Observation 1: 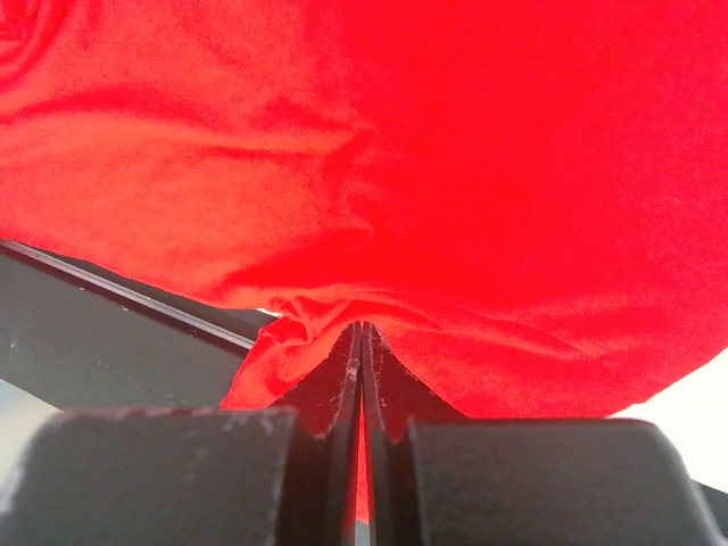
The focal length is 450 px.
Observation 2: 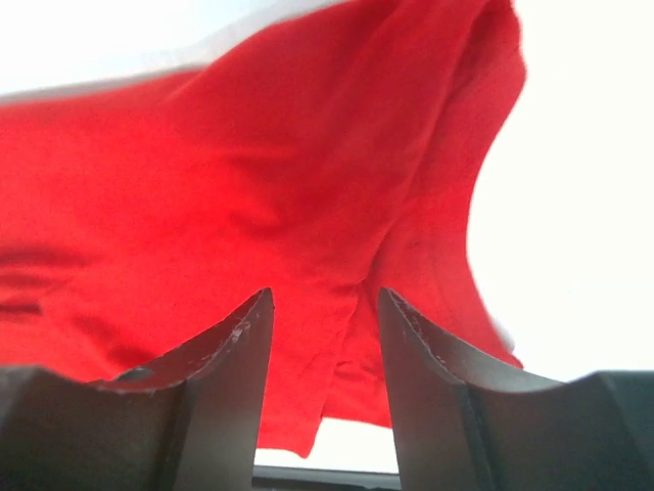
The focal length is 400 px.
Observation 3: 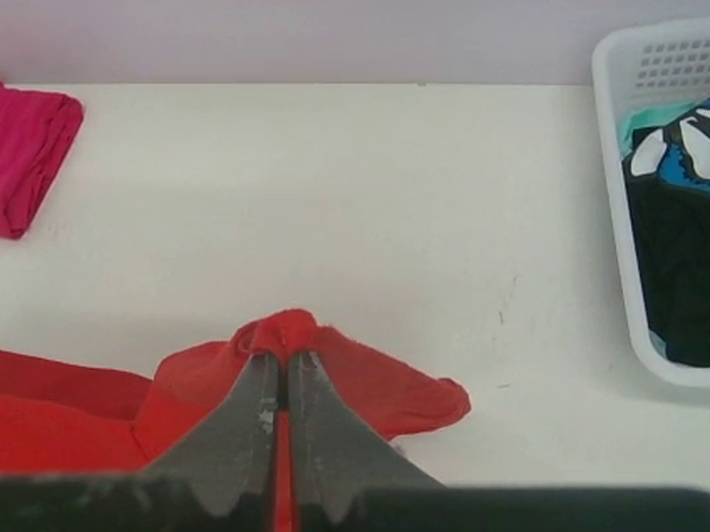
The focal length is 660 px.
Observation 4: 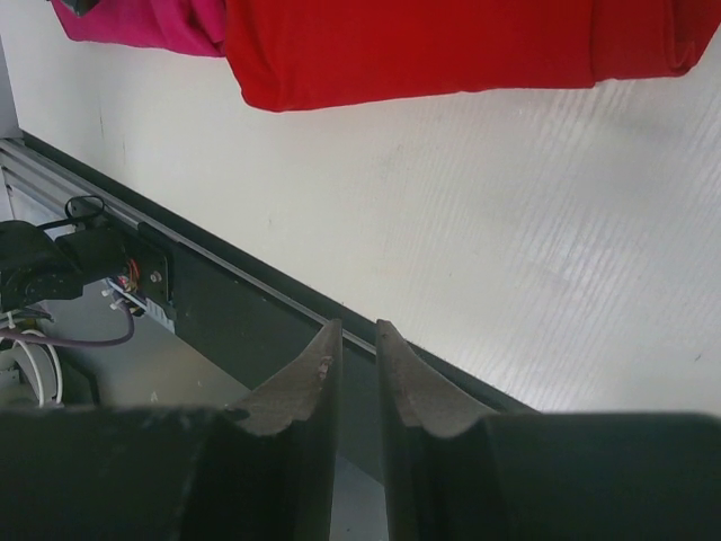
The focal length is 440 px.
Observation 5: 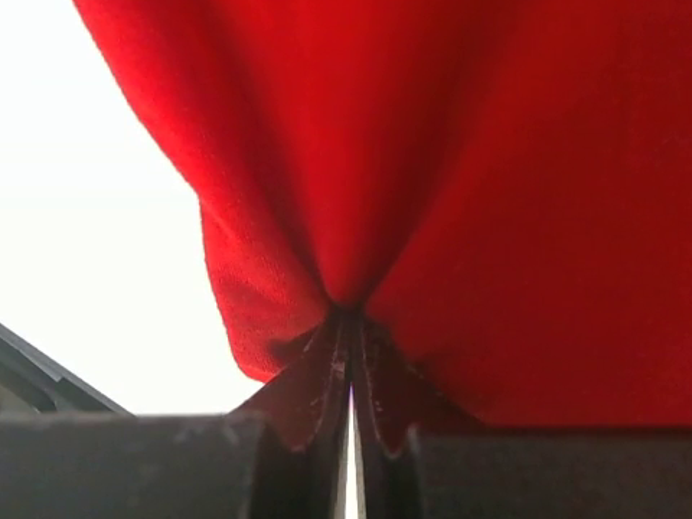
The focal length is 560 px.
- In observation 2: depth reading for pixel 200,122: 6.4 inches.
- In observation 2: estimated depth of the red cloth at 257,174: 7.0 inches.
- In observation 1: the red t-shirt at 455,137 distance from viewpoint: 7.7 inches.
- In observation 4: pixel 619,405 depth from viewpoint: 11.1 inches.
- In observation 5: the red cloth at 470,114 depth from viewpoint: 4.8 inches.
